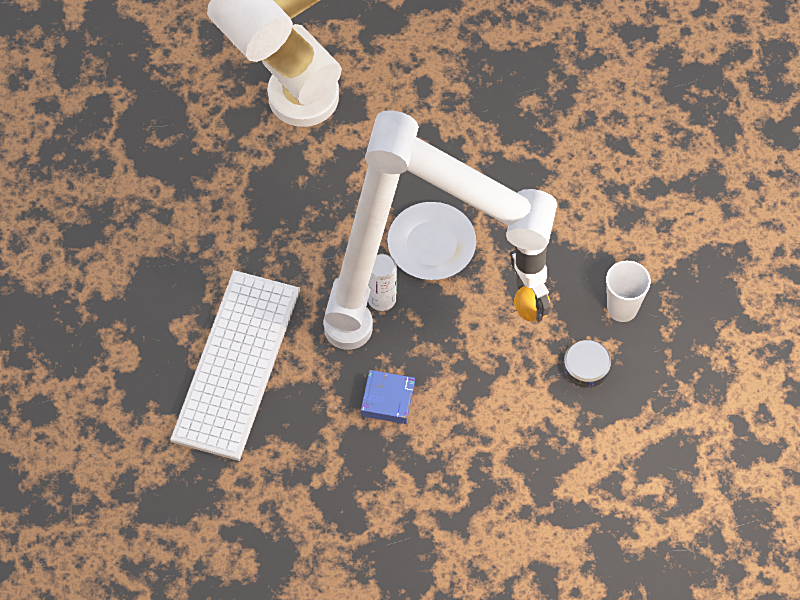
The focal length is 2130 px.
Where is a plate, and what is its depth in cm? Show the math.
Pixel: (431, 240)
Opposite edges: (388, 241), (475, 241)
Apparent span = 475 - 388 = 87 px
Real span ≈ 16.3 cm
Depth = focal length × real span / apparent span = 2130 × 16.3 / 87 = 399.1 cm
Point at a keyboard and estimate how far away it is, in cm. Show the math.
Pixel: (235, 365)
Opposite edges: (202, 353), (269, 376)
Apparent span = √((269 - 202)² + (376 - 353)²) = 71 px
Real span ≈ 13.2 cm
Depth = focal length × real span / apparent span = 2130 × 13.2 / 71 = 396.0 cm
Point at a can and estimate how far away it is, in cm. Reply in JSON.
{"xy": [383, 283], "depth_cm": 384.5}
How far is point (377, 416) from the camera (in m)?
3.84
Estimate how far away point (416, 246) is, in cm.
400.6
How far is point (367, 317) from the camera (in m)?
3.90
